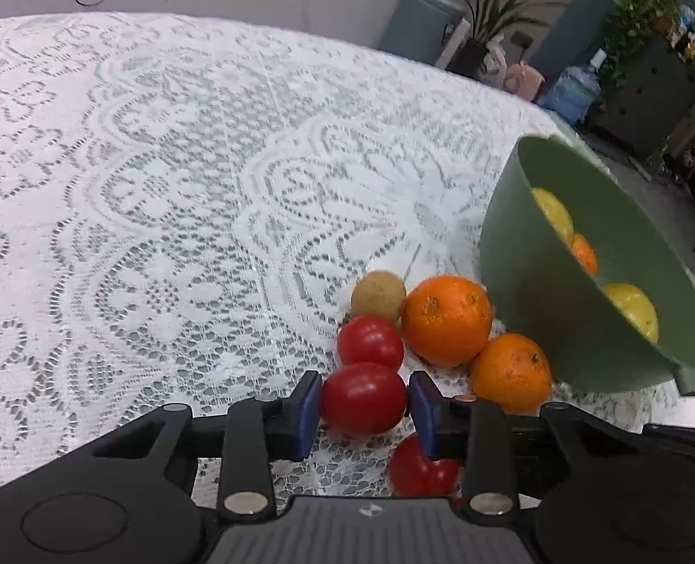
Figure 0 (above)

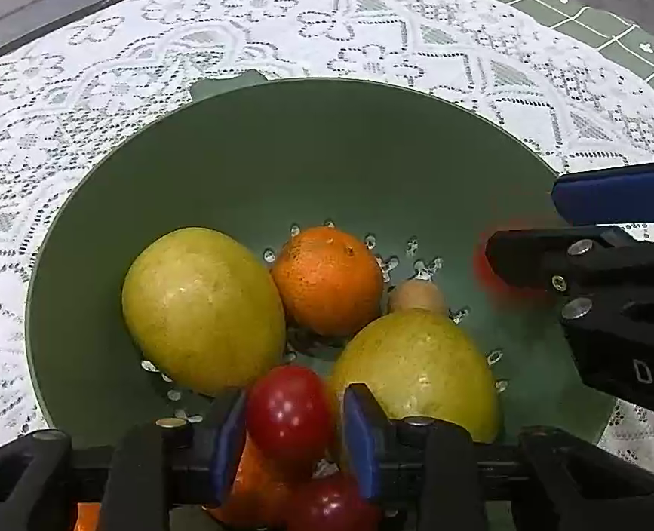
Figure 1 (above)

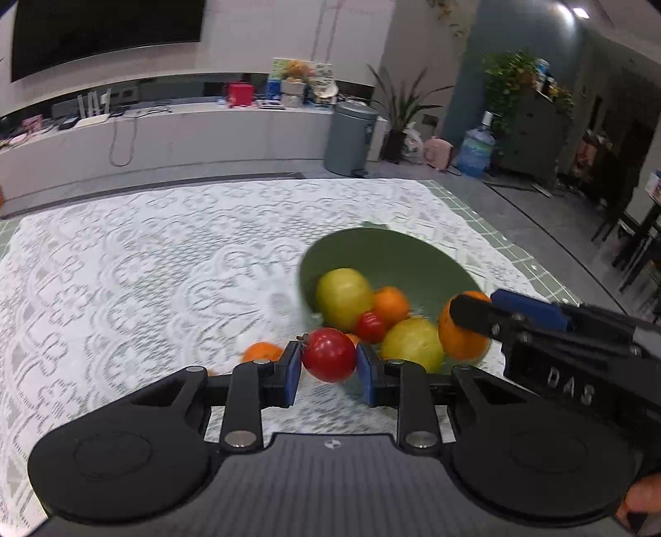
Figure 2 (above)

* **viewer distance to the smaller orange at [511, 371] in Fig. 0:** 19 cm.
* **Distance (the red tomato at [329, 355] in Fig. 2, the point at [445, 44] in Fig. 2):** 255 cm.
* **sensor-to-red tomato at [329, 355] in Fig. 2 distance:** 14 cm.
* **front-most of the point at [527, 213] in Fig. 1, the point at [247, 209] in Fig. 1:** The point at [527, 213] in Fig. 1.
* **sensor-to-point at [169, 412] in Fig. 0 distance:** 9 cm.
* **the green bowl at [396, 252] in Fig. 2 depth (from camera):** 36 cm.
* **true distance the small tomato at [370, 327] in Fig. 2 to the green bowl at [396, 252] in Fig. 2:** 12 cm.
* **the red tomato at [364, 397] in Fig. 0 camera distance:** 14 cm.
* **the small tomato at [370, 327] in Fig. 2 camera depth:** 28 cm.
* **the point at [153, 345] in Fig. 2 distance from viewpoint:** 27 cm.
